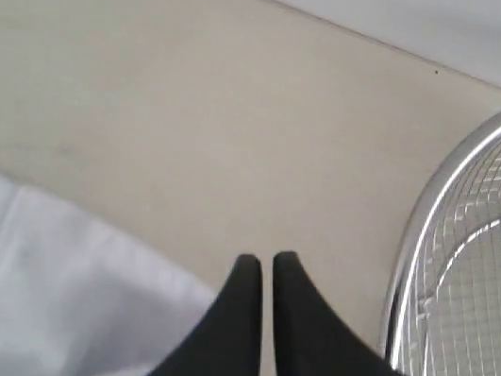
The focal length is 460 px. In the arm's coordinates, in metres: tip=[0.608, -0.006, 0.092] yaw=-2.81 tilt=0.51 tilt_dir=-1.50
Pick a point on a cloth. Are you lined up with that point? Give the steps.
Cloth: at (78, 309)
Where the gripper would land: (238, 262)
Error right in the picture ≈ -0.067 m
Error up in the picture ≈ -0.019 m
Picture right, in the arm's axes = (cos(yaw), sin(yaw)) = (cos(-2.81), sin(-2.81)) = (-0.946, -0.326)
Picture up, in the arm's axes = (-sin(yaw), cos(yaw)) = (0.326, -0.946)
Move = error right × picture right + error up × picture up = -0.067 × (-0.946, -0.326) + (-0.019) × (0.326, -0.946) = (0.057, 0.040) m
New position = tip + move = (0.608, -0.006) + (0.057, 0.040) = (0.665, 0.034) m
Distance to move = √(0.057² + 0.040²) = 0.070 m
Lined up (within 0.02 m)? 0.070 ≥ 0.02, so no
